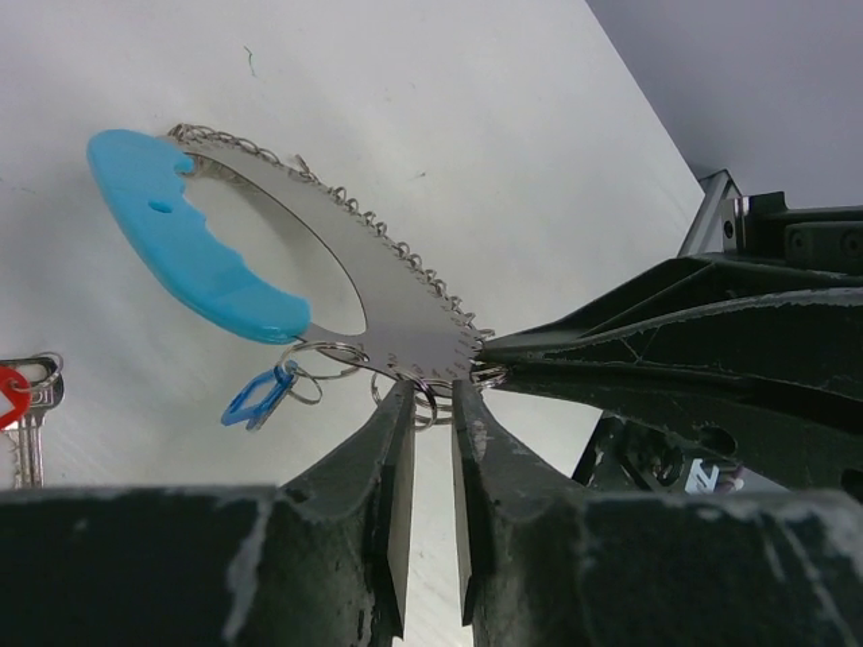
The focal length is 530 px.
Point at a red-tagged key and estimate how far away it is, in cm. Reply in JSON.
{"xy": [14, 401], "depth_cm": 17.9}
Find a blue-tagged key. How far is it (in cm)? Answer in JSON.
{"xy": [240, 410], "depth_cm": 22.4}
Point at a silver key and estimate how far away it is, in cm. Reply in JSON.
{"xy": [24, 432], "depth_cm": 18.1}
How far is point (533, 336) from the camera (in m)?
0.180
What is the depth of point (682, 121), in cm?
58.5
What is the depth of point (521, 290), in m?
0.351
